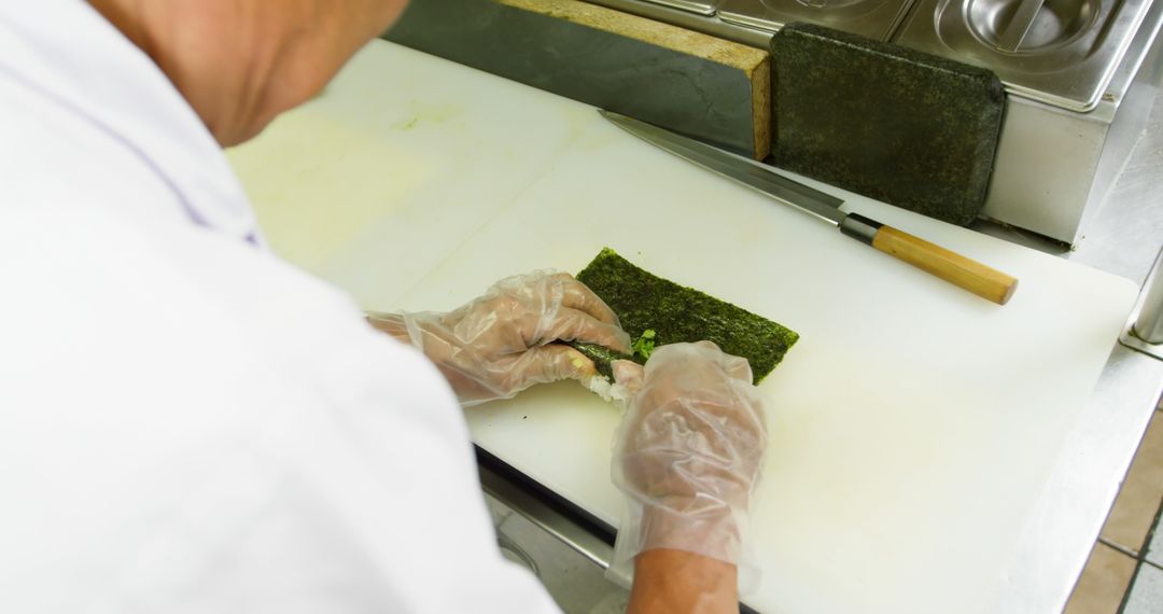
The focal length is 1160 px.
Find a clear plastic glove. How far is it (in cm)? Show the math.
Location: (513, 335)
Opposite edges: (376, 325), (618, 323)
Apparent size = √((618 − 376)² + (325 − 323)²) = 242 px
True size ≈ 18.6 cm
Depth = focal length × true size ÷ apparent size = 1160 × 18.6 ÷ 242 = 89.2 cm
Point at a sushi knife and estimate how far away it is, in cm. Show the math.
Location: (828, 210)
Opposite edges: (598, 110), (1013, 291)
Apparent size = √((1013 − 598)² + (291 − 110)²) = 453 px
True size ≈ 37.2 cm
Depth = focal length × true size ÷ apparent size = 1160 × 37.2 ÷ 453 = 95.3 cm
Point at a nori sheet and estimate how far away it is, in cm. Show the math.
Location: (680, 316)
Opposite edges: (577, 278), (788, 348)
Apparent size = √((788 − 577)² + (348 − 278)²) = 222 px
True size ≈ 17.8 cm
Depth = focal length × true size ÷ apparent size = 1160 × 17.8 ÷ 222 = 93.0 cm
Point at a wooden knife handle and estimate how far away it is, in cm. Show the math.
Location: (933, 260)
Opposite edges: (842, 222), (1012, 292)
Apparent size = √((1012 − 842)² + (292 − 222)²) = 184 px
True size ≈ 14.3 cm
Depth = focal length × true size ÷ apparent size = 1160 × 14.3 ÷ 184 = 90.2 cm
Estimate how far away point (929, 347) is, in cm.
88.4
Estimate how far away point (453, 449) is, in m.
0.51
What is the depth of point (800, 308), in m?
0.93
